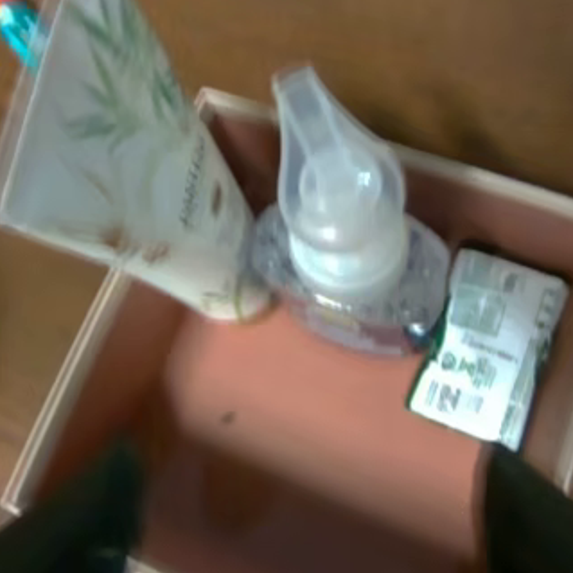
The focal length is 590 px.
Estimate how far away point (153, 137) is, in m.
0.17
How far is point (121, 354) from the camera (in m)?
0.26
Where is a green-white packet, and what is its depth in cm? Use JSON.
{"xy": [485, 347], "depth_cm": 27.6}
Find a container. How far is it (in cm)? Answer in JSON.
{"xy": [315, 428], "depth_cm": 30.5}
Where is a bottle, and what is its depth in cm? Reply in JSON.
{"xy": [342, 238], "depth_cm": 18.1}
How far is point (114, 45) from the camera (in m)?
0.15
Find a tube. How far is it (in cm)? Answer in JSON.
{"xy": [128, 149], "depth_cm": 15.7}
